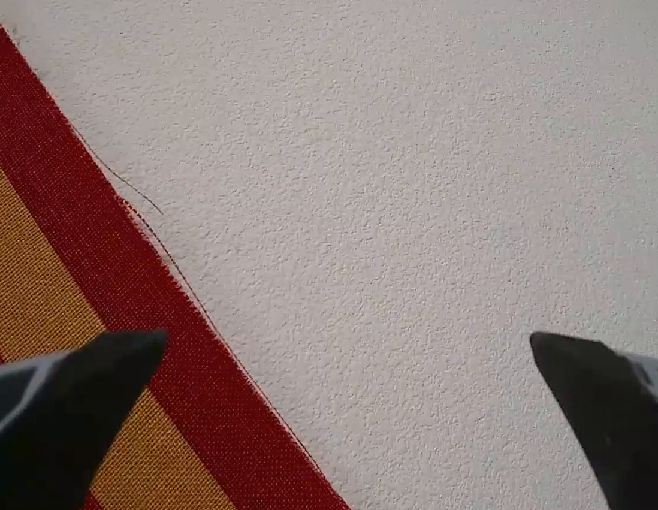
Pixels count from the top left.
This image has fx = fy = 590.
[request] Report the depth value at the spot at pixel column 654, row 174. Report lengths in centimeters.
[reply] 52.2 centimeters.
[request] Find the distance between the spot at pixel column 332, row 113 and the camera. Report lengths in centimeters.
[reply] 42.6 centimeters.
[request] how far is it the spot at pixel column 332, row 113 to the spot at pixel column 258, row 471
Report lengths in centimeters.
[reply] 25.0 centimeters.
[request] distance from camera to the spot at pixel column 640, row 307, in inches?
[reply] 17.8 inches.
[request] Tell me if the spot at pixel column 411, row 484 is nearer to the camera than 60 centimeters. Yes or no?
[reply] Yes.
